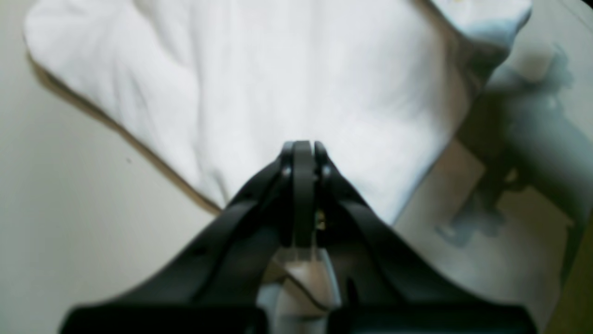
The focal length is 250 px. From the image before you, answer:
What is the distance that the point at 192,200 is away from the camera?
0.475 ft

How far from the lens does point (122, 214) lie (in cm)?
14.2

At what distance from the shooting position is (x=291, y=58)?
0.163 meters

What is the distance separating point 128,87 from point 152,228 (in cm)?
8.4

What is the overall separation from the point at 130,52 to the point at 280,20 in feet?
0.313

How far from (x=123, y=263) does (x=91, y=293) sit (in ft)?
0.069

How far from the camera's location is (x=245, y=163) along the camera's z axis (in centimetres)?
14.2

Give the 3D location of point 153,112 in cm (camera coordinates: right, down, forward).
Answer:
(-8.6, -3.3, 14.6)

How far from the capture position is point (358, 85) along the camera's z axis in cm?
16.0

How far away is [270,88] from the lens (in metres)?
0.158

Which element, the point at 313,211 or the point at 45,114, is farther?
the point at 45,114

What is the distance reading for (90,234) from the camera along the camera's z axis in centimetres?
13.9

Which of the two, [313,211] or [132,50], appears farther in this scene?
[132,50]

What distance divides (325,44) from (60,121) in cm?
17.0

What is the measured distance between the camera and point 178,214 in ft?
0.469

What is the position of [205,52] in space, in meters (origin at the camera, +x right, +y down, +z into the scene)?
(-0.059, -0.072, 0.154)

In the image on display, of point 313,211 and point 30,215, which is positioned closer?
point 313,211

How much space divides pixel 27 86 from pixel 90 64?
0.153ft

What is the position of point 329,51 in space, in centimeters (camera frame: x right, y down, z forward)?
(1.8, -7.6, 16.3)

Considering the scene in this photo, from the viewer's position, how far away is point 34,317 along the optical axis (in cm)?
12.6

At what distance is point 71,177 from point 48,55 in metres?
0.073
